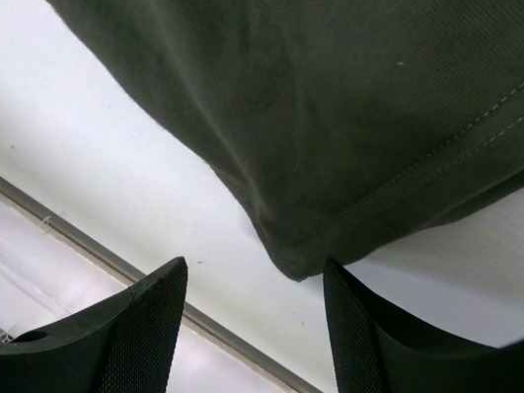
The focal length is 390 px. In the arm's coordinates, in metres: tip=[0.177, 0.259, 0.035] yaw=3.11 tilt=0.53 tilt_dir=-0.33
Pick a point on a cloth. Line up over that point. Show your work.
Cloth: at (364, 113)
Going straight down, the gripper lands at: (275, 239)
Gap right in the picture: about 0.027 m
Gap up in the picture: about 0.062 m
Picture right, in the arm's axes = (cos(yaw), sin(yaw)) = (cos(3.11), sin(3.11)) = (-1.000, 0.032)
Picture up, in the arm's axes = (-sin(yaw), cos(yaw)) = (-0.032, -1.000)
Move = gap right * picture right + gap up * picture up = 0.027 * (-1.000, 0.032) + 0.062 * (-0.032, -1.000) = (-0.029, -0.061) m
Target = tip + move = (0.177, 0.259) + (-0.029, -0.061) = (0.148, 0.198) m
Length of the move = sqrt((-0.029)^2 + (-0.061)^2) = 0.068 m
Lined up already (within 0.02 m)? 0.068 >= 0.02, so no
